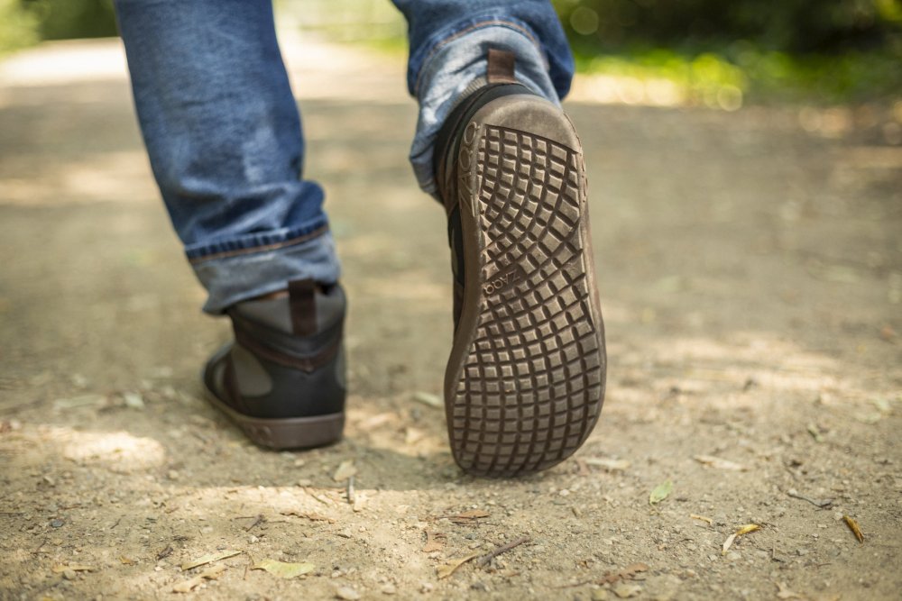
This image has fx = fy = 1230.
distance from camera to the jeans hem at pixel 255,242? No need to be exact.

Estimated at 38in.

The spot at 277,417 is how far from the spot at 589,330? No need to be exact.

Looks like 11in.

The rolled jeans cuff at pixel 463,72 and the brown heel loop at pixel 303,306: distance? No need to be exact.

I get 9in.

